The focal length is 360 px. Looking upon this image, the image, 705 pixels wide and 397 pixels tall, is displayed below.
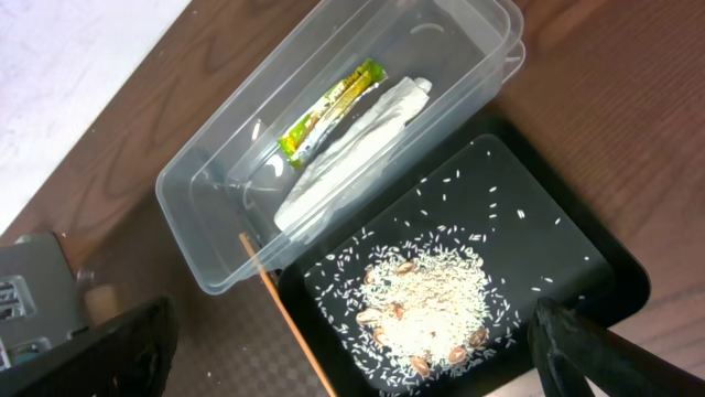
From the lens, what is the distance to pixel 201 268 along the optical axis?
0.31m

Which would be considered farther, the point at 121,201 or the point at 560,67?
the point at 121,201

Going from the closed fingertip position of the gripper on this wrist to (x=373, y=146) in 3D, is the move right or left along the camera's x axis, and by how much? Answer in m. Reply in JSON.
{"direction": "right", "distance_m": 0.023}

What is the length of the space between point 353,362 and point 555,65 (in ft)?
1.11

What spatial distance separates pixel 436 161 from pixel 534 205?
0.09 metres

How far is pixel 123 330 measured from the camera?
0.07 metres

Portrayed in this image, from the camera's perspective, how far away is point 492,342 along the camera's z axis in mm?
320

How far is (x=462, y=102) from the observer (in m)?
0.27

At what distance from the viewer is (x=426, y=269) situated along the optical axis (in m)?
0.34

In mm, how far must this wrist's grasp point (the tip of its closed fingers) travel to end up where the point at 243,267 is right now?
214

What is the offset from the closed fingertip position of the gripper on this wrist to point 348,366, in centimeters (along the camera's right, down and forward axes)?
(0.0, 13.9, 27.1)

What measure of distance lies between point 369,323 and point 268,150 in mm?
217

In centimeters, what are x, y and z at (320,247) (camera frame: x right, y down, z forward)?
(-3.1, 5.4, 38.3)

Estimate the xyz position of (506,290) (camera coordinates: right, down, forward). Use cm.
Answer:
(14.0, 8.3, 31.7)

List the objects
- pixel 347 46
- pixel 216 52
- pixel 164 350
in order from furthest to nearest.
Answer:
pixel 216 52 → pixel 347 46 → pixel 164 350

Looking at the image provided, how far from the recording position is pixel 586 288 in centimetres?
29.4

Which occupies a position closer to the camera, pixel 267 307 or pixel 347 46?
pixel 347 46

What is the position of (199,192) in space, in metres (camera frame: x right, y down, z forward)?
(-0.156, -0.005, 0.373)

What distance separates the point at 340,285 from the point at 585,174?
0.25m

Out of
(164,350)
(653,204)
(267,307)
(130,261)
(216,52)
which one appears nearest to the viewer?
(164,350)

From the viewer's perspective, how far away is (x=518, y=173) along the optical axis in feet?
1.03

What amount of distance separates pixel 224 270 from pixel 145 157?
0.845 feet

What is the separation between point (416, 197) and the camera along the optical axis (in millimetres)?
347

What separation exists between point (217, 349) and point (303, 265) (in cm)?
16.4

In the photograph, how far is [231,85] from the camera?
0.43 m

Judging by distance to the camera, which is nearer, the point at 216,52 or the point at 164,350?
the point at 164,350

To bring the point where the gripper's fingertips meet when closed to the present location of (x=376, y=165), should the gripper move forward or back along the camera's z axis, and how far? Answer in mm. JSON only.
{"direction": "forward", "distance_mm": 223}
